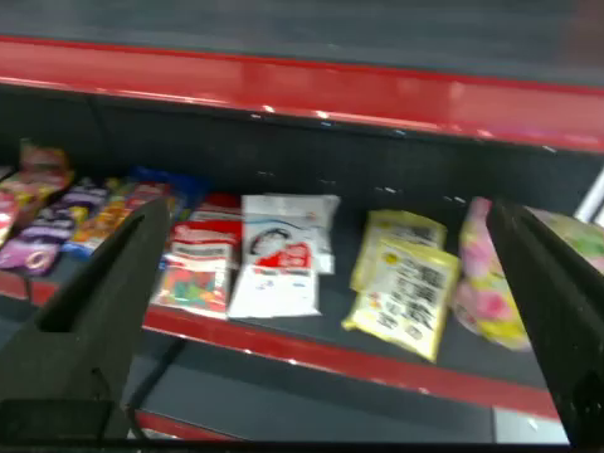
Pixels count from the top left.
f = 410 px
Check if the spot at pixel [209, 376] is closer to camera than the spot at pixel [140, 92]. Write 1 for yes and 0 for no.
0

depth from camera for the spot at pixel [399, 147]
The spot at pixel [399, 147] appears at a camera distance of 0.696 m.

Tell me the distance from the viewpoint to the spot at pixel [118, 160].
Measured from the camera, the spot at pixel [118, 160] is 0.869 m away.

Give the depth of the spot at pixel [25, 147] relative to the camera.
The spot at pixel [25, 147] sits 0.915 m from the camera.

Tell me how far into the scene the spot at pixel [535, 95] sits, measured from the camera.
The scene depth at the spot at pixel [535, 95] is 0.284 m.

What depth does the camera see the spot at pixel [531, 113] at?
Judging by eye, the spot at pixel [531, 113] is 0.290 m from the camera.

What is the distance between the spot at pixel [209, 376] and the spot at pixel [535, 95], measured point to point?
The estimated distance from the spot at pixel [535, 95] to the spot at pixel [209, 376] is 0.925 m.

